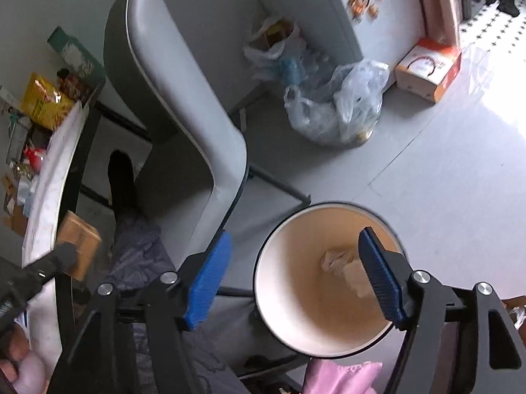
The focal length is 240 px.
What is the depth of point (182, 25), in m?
0.799
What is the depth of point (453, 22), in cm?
65.8
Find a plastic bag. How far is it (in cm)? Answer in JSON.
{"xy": [339, 113], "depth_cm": 75.1}
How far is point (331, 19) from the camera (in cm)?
67.1
